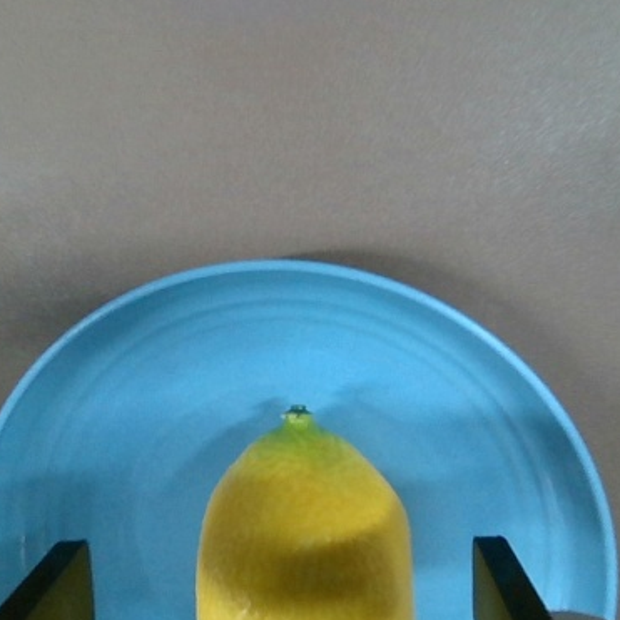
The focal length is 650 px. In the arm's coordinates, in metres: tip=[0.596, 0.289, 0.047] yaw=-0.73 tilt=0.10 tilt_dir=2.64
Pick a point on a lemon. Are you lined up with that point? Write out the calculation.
Lemon: pixel (306, 614)
Spot straight below the gripper: (283, 547)
Offset right in the picture ≈ 0.006 m
Offset up in the picture ≈ -0.013 m
Picture right, in the arm's axes = (cos(yaw), sin(yaw)) = (cos(-0.73), sin(-0.73)) = (0.745, -0.667)
Picture up, in the arm's axes = (-sin(yaw), cos(yaw)) = (0.667, 0.745)
Move = offset right * picture right + offset up * picture up = 0.006 * (0.745, -0.667) + (-0.013) * (0.667, 0.745) = (-0.004, -0.014) m
Target = tip + move = (0.596, 0.289) + (-0.004, -0.014) = (0.592, 0.275) m
Length of the move = sqrt((-0.004)^2 + (-0.014)^2) = 0.015 m
Lined up (within 0.02 m)? 0.015 < 0.02, so yes
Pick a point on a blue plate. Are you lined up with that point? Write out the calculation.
Blue plate: pixel (109, 450)
Spot straight below the gripper: (283, 547)
Offset right in the picture ≈ -0.064 m
Offset up in the picture ≈ 0.009 m
Picture right, in the arm's axes = (cos(yaw), sin(yaw)) = (cos(-0.73), sin(-0.73)) = (0.745, -0.667)
Picture up, in the arm's axes = (-sin(yaw), cos(yaw)) = (0.667, 0.745)
Move = offset right * picture right + offset up * picture up = -0.064 * (0.745, -0.667) + 0.009 * (0.667, 0.745) = (-0.042, 0.049) m
Target = tip + move = (0.596, 0.289) + (-0.042, 0.049) = (0.554, 0.338) m
Length of the move = sqrt((-0.042)^2 + 0.049^2) = 0.065 m
Lined up (within 0.02 m)? 0.065 >= 0.02, so no
